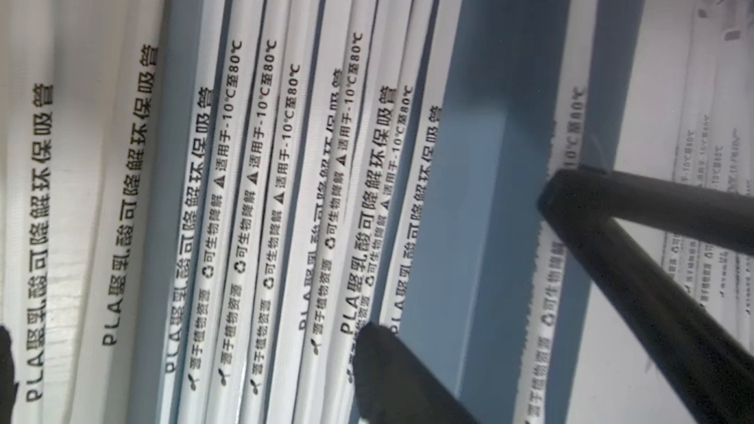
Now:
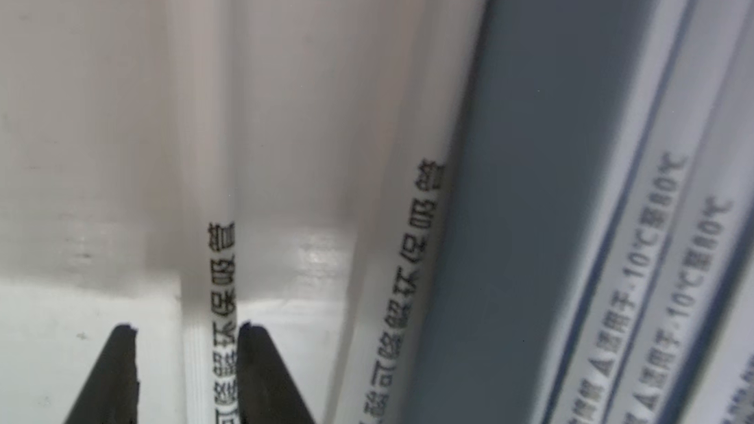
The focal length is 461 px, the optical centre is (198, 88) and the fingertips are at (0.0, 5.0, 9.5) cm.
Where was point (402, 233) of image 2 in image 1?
[133, 98]
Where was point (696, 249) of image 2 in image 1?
[288, 96]
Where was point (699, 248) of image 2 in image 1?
[290, 95]
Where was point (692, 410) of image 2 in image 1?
[300, 199]
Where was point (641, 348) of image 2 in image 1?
[272, 163]
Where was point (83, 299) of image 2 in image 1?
out of view
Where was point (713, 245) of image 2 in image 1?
[296, 92]
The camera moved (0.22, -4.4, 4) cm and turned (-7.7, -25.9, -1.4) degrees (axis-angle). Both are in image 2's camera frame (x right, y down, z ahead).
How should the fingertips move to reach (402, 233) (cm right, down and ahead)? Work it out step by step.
Same point in image 1: (133, 98)
Lens distortion: small
Without the rotation = (133, 98) rotated by (7.7, 25.9, 1.4) degrees = (348, 35)
Disparity in y = 35 - 233 = -198 px
Pixels from centre = 35 - 88 = -53 px
Depth = (focal length · move down - pixels from centre · move ahead) / disparity = (461 · (-4.4) - (-53) · 4) / (-198) = (-2028.4 - (-212)) / (-198) = -1816.4 / (-198) = 9.2 cm
Right of the camera ≈ 4.1 cm
Down from the camera ≈ 2.7 cm
From the fingertips = (right, down, depth) - fingertips = (4.1, 2.7, 9.2) - (0.0, 5.0, 9.5) = (4.1, -2.3, -0.3) cm
Between the fingers? no
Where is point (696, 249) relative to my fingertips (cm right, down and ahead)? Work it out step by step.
Same point in image 1: (288, 96)
Lens distortion: small
Without the rotation = (288, 96) rotated by (7.7, 25.9, 1.4) degrees = (547, 33)
Disparity in y = 33 - 249 = -216 px
Pixels from centre = 33 - 88 = -55 px
Depth = (focal length · move down - pixels from centre · move ahead) / disparity = (461 · (-4.4) - (-55) · 4) / (-216) = (-2028.4 - (-220)) / (-216) = -1808.4 / (-216) = 8.4 cm
Right of the camera ≈ 9.1 cm
Down from the camera ≈ 2.7 cm
From the fingertips = (right, down, depth) - fingertips = (9.1, 2.7, 8.4) - (0.0, 5.0, 9.5) = (9.1, -2.3, -1.1) cm
Between the fingers? no
